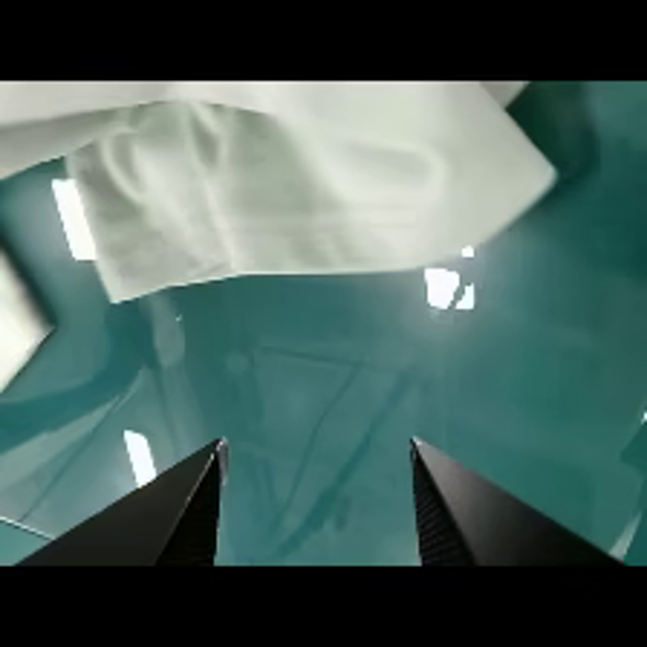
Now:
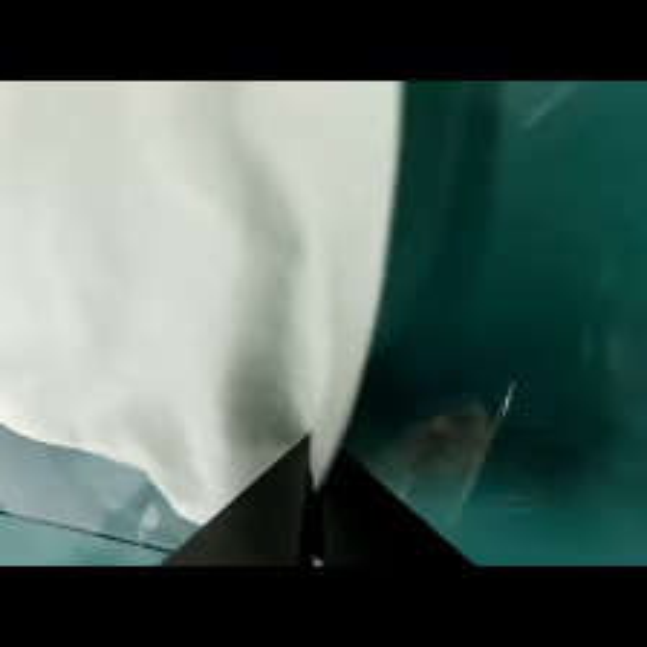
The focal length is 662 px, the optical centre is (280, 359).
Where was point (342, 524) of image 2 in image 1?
on the gripper
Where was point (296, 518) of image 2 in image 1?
on the gripper
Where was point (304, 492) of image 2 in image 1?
on the gripper
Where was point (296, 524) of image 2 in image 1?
on the gripper
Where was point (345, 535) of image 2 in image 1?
on the gripper
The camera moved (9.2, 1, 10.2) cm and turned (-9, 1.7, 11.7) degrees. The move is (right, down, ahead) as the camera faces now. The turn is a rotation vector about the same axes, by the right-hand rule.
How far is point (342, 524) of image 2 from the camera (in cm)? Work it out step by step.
Same point in image 1: it moves with the camera, so can't triangulate
Estimated depth ≈ 12.3 cm
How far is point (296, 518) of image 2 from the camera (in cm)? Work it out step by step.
Same point in image 1: it moves with the camera, so can't triangulate
Estimated depth ≈ 12.1 cm
